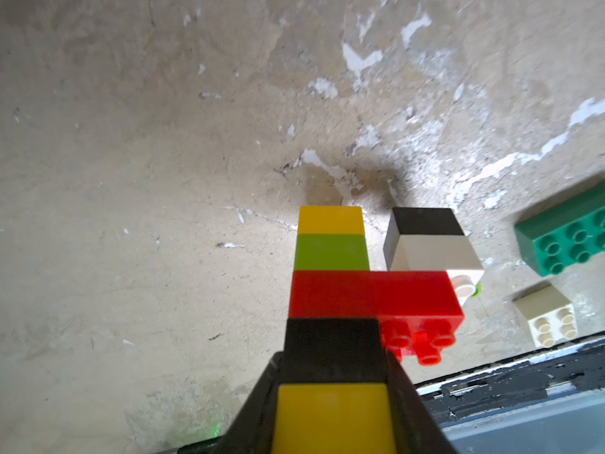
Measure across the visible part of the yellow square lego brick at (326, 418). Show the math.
Real size ≈ 3.1 cm
Endpoints: (275, 418), (391, 418)
Apparent size = 391 − 275 = 116 px
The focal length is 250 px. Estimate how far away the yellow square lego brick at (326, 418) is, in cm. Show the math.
Distance from the camera = focal length × real size / apparent size = 250 × 3.1 / 116 = 6.7 cm
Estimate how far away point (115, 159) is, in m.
0.15
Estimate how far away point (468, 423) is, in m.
0.26
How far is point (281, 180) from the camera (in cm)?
16.0
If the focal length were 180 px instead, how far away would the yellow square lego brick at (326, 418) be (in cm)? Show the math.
Distance from the camera = focal length × real size / apparent size = 180 × 3.1 / 116 = 4.8 cm
